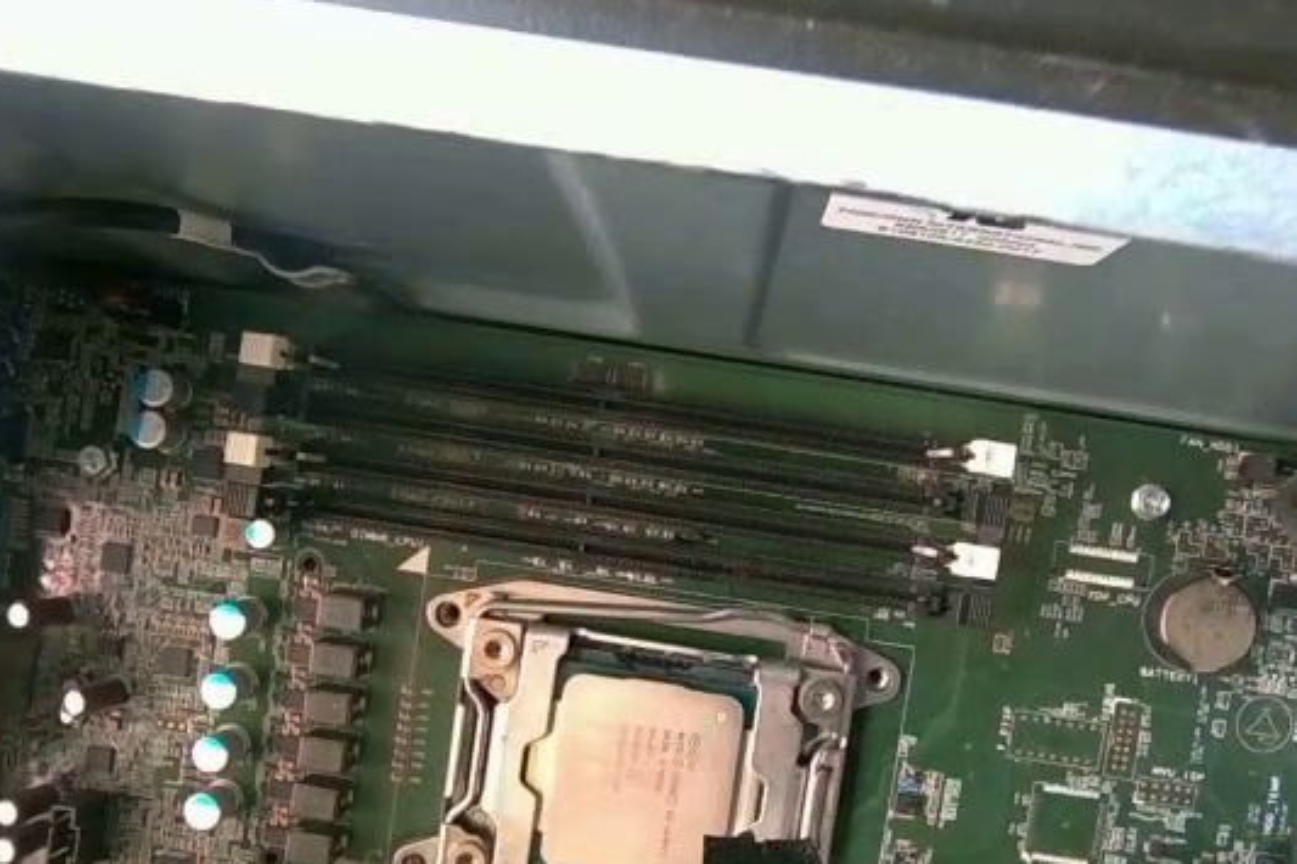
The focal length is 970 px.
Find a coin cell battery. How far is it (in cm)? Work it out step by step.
Pixel: (1198, 621)
Opposite edges: (1144, 620), (1259, 620)
Span in the image = 1259 − 1144 = 115 px
Physical span ≈ 2.4 cm
Distance = focal length × physical span ÷ span in the image = 970 × 2.4 ÷ 115 = 20.2 cm
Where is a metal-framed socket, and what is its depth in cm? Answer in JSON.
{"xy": [487, 745], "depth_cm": 20.9}
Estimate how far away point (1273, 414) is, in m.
0.179
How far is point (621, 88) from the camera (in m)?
0.060
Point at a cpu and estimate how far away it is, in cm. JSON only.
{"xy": [636, 775], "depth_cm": 20.5}
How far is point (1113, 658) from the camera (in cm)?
21.1
